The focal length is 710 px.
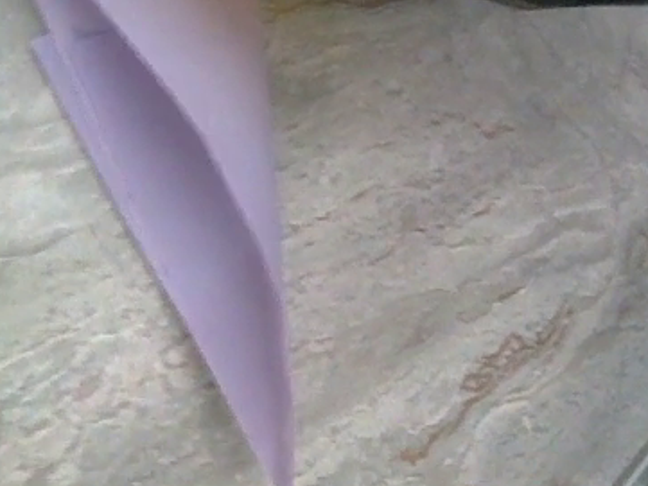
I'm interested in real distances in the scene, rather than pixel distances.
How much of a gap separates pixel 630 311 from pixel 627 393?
0.104 feet

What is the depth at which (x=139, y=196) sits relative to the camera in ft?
0.436

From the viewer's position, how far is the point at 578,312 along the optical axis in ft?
0.730

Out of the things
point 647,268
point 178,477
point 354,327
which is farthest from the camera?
point 647,268

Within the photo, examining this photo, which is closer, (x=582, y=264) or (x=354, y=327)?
(x=354, y=327)

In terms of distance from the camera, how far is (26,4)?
11.9 cm

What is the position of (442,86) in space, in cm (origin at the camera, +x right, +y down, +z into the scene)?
(3.0, -3.9, 17.4)

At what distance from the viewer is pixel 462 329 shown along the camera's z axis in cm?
18.9

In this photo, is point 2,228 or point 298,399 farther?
point 298,399

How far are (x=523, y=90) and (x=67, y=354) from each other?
0.441 ft

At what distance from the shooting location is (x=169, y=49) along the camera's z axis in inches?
5.23

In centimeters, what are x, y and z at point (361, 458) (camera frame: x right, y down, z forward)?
(1.0, 5.4, 17.4)

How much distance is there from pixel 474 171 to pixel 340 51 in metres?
0.052

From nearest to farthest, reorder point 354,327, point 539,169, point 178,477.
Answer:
point 178,477
point 354,327
point 539,169

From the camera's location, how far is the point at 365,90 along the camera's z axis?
160 millimetres

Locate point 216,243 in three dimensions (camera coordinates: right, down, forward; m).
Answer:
(-0.021, 0.000, 0.143)

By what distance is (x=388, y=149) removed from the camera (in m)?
0.167

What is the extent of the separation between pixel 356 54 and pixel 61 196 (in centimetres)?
7.0

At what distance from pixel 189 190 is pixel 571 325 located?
0.454 feet

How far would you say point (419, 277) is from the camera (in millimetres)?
177

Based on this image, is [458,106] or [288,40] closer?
[288,40]

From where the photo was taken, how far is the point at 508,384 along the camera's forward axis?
20.5 cm

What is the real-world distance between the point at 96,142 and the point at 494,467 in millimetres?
147
